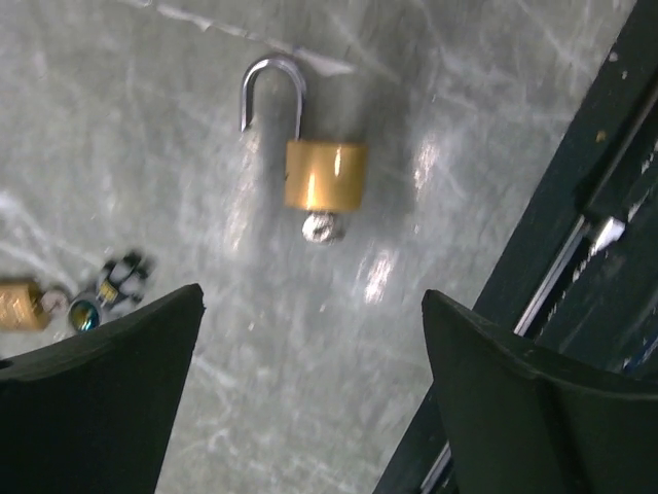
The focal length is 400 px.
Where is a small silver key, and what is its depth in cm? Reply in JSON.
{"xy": [322, 226], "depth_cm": 20.9}
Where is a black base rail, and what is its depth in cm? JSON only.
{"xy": [576, 268], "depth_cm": 21.5}
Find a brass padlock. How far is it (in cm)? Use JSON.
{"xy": [324, 174], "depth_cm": 18.2}
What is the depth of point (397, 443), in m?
0.275
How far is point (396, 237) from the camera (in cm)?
21.1
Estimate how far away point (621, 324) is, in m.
0.224
